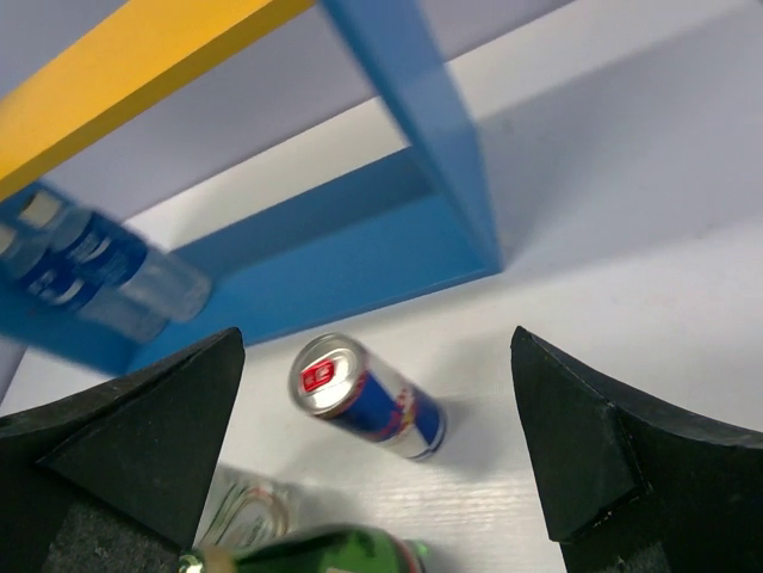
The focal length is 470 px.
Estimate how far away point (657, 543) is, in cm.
6.8
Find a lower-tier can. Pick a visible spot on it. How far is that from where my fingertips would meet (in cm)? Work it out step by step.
Where the fingertips would meet: pixel (374, 342), depth ~ 14.9 cm
Lower-tier can: pixel (340, 382), depth ~ 27.2 cm
Forward = object depth - fingertip depth = 27.2 - 14.9 = 12.3 cm
Right of the fingertips ~ -2.4 cm
Down from the fingertips ~ 3.8 cm
Distance = sqrt(forward**2 + right**2 + down**2) = sqrt(12.3**2 + (-2.4)**2 + 3.8**2) = 13.1 cm
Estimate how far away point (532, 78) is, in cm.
51.9
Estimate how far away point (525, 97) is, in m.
0.510
